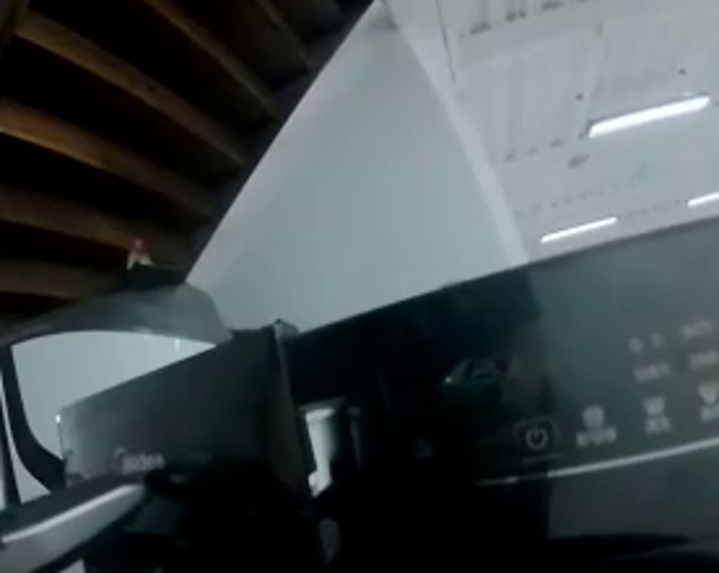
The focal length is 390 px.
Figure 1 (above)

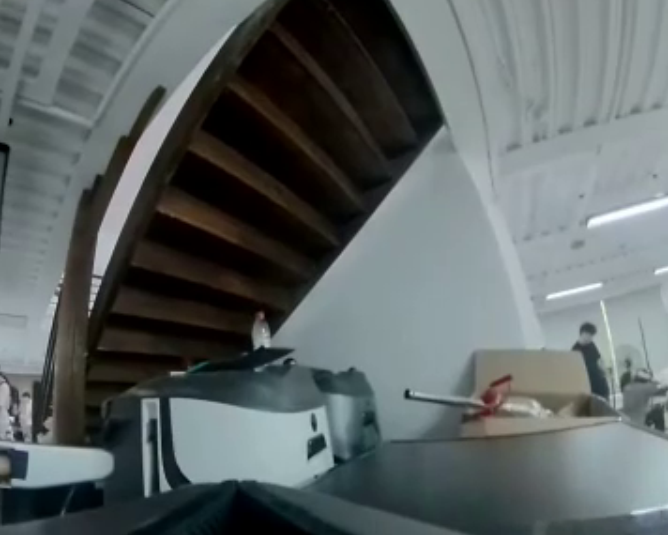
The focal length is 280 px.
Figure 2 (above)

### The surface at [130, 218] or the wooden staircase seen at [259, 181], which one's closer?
The surface at [130, 218], by the look of it.

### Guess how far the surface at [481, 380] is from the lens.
The camera is 1.39 m from the surface at [481, 380].

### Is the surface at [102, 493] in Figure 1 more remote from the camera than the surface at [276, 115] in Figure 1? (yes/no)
No.

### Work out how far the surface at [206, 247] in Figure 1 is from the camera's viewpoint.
Looks like 1.95 m.

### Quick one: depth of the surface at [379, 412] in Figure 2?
1.64 m.

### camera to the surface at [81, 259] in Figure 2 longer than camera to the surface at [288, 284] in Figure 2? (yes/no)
No.

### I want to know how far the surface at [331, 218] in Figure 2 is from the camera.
Somewhere near 1.99 m.

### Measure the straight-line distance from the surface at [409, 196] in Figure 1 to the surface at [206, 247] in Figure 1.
Somewhere around 1.00 m.

